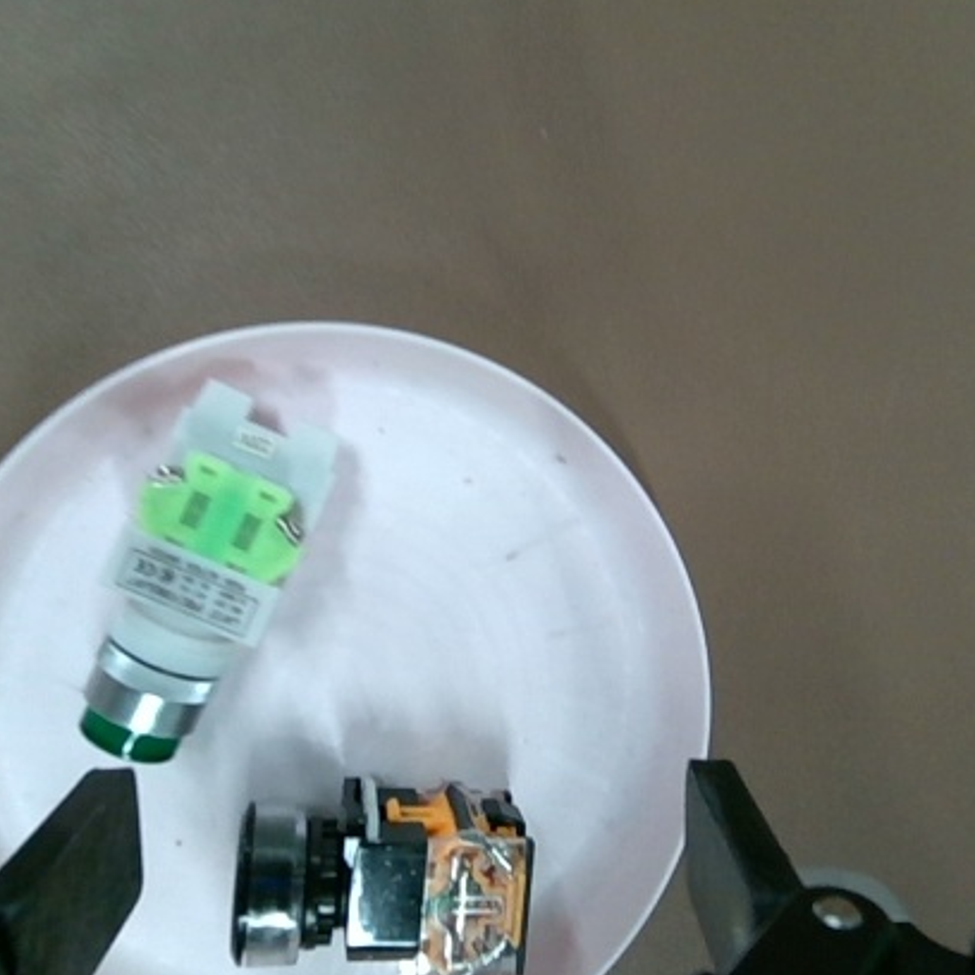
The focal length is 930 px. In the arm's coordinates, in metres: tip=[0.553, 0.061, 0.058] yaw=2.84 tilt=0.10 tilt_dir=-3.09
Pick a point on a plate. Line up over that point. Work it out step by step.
Plate: pixel (486, 622)
Where the gripper would land: (409, 670)
Error right in the picture ≈ 0.020 m
Error up in the picture ≈ 0.012 m
Picture right, in the arm's axes = (cos(yaw), sin(yaw)) = (cos(2.84), sin(2.84)) = (-0.955, 0.297)
Picture up, in the arm's axes = (-sin(yaw), cos(yaw)) = (-0.297, -0.955)
Move = error right * picture right + error up * picture up = 0.020 * (-0.955, 0.297) + 0.012 * (-0.297, -0.955) = (-0.023, -0.006) m
New position = tip + move = (0.553, 0.061) + (-0.023, -0.006) = (0.530, 0.055) m
Length of the move = sqrt((-0.023)^2 + (-0.006)^2) = 0.024 m
Lined up already (within 0.02 m)? 0.024 >= 0.02, so no
